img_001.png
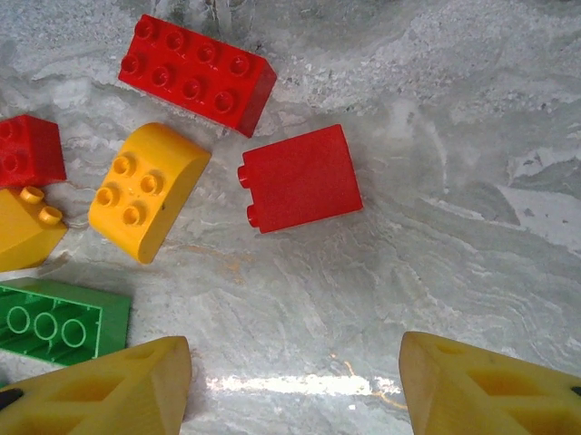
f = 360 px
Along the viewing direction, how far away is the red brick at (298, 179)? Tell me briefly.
5.1 inches, roughly.
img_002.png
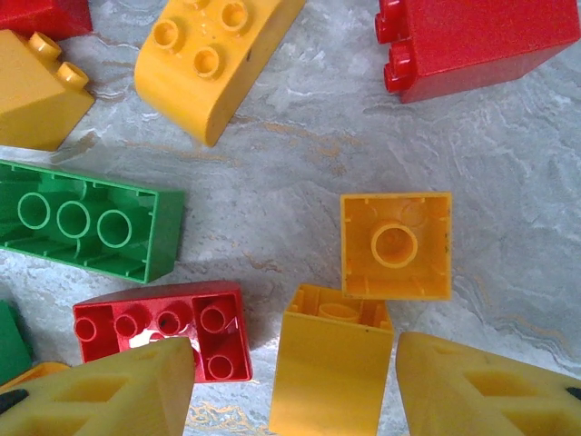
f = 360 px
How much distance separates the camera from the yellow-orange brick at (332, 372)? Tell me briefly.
The camera is 3.9 inches from the yellow-orange brick at (332, 372).
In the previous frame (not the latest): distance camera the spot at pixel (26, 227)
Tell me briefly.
Roughly 6.7 inches from the viewpoint.
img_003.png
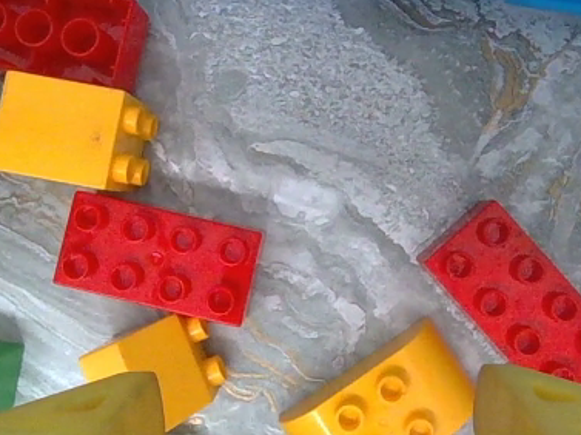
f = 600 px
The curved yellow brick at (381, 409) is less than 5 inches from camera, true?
No.
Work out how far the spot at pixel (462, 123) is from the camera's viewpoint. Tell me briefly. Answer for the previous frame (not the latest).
Its depth is about 4.7 inches.
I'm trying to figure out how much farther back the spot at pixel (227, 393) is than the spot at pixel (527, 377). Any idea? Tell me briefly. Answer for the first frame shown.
It's 4.0 inches farther away.
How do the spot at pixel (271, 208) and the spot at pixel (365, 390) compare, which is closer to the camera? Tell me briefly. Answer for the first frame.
Closer: the spot at pixel (271, 208)
